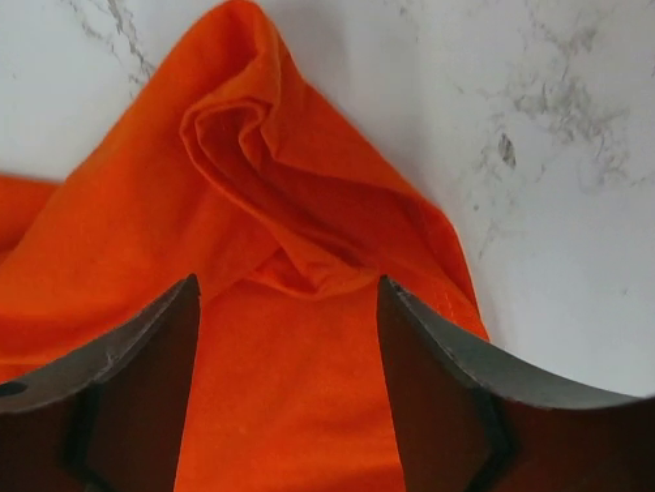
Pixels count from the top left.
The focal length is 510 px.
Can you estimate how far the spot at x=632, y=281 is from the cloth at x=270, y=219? 145 mm
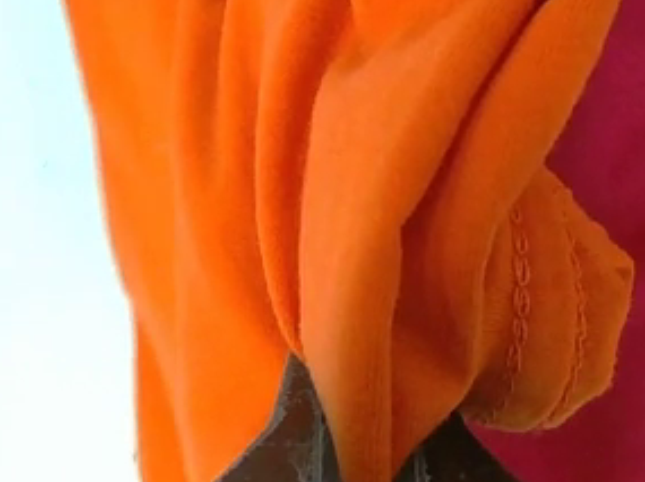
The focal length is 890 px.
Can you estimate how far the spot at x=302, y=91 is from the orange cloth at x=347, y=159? 19 mm
